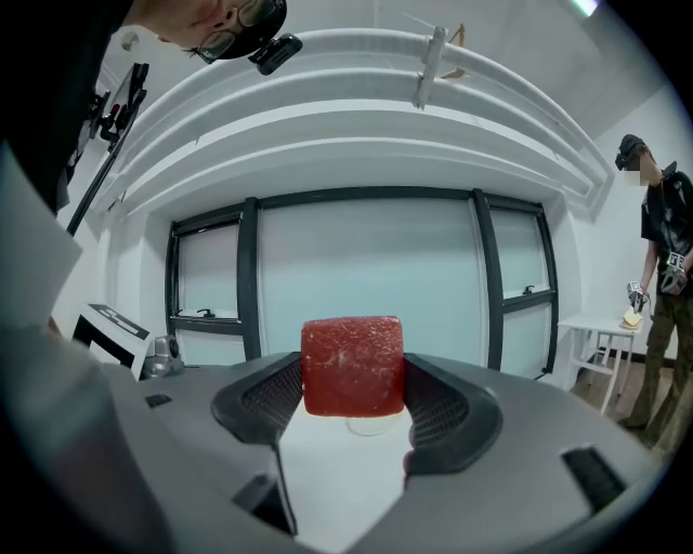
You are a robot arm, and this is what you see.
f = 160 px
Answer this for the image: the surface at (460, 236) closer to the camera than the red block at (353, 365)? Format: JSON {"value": false}
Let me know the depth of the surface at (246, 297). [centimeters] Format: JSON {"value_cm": 92.3}
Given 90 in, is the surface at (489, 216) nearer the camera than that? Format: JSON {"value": true}
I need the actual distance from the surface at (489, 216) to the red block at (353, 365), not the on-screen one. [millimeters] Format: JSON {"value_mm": 1396}
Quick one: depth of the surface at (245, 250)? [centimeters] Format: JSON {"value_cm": 95.0}
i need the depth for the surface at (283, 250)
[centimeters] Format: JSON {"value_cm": 105.0}
